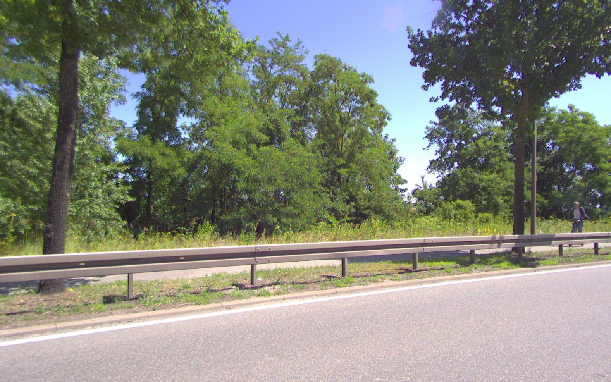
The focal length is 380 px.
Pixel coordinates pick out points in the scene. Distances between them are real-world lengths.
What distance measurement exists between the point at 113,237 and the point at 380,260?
817 centimetres

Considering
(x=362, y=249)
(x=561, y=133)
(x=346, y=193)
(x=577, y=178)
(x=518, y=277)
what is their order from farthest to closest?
1. (x=577, y=178)
2. (x=561, y=133)
3. (x=346, y=193)
4. (x=518, y=277)
5. (x=362, y=249)

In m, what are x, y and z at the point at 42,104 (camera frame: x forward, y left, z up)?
(10.95, 7.75, 2.45)

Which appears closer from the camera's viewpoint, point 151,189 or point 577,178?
point 151,189

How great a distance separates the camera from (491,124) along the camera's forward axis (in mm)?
31567

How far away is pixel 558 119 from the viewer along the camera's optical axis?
3633 centimetres

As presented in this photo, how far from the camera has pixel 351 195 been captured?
77.2 ft

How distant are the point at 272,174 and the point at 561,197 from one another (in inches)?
1064

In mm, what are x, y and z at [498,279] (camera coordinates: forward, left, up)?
(7721, -3808, -1697)

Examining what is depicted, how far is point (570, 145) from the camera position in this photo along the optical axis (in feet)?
115

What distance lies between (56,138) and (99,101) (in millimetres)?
6743

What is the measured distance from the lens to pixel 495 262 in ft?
31.8

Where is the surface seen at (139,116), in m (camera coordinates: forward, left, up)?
(17.64, 7.79, 3.34)

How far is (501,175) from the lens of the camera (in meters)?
31.1

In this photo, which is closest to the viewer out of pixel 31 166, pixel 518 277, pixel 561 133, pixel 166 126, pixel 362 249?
pixel 362 249

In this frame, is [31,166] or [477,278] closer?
[477,278]

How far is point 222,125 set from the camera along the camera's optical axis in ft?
55.9

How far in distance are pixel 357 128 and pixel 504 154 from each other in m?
17.8

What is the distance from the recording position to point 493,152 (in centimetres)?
3072

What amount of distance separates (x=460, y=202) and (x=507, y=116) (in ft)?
40.0

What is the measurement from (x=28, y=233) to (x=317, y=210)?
14.2 metres

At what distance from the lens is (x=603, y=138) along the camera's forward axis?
3274 cm

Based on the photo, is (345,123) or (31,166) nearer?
(31,166)
